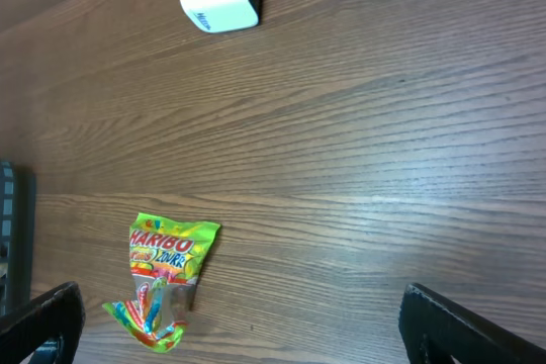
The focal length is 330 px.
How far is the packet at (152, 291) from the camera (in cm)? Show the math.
Real span ≈ 14.6 cm
Edge pixels: (137, 338), (176, 221)
Span in pixels = √((176 − 137)² + (338 − 221)²) = 123 px
Distance from the camera = focal length × real span ÷ span in pixels = 330 × 14.6 ÷ 123 = 39.2 cm
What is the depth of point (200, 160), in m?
0.434
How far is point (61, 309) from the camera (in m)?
0.084
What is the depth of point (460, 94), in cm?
29.4
